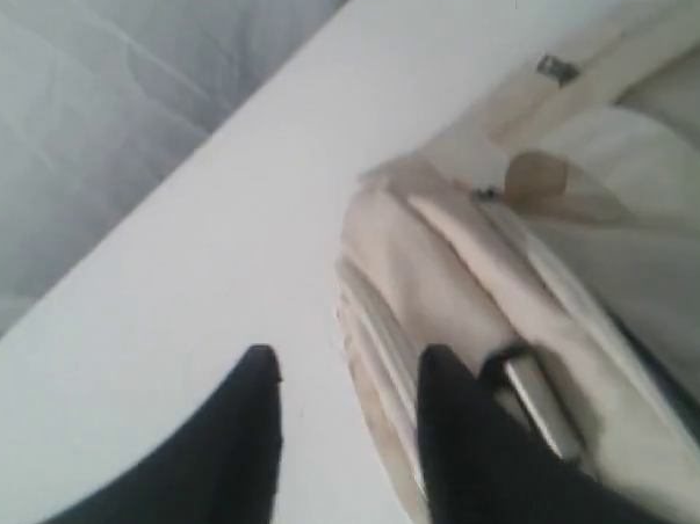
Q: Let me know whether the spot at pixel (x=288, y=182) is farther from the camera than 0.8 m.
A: no
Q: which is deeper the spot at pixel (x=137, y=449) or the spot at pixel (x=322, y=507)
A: the spot at pixel (x=137, y=449)
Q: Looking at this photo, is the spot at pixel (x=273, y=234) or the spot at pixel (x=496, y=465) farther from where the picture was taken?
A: the spot at pixel (x=273, y=234)
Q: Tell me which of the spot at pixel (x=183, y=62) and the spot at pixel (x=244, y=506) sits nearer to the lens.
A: the spot at pixel (x=244, y=506)
